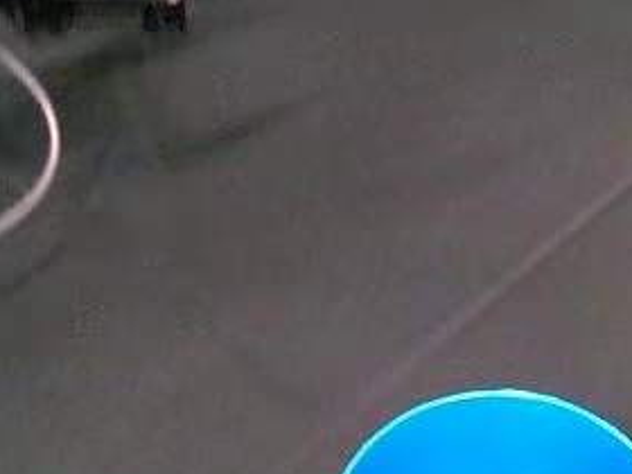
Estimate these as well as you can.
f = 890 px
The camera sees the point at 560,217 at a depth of 14 in.
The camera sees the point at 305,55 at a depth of 18 in.
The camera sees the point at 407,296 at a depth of 13 in.
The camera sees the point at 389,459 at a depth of 6 in.
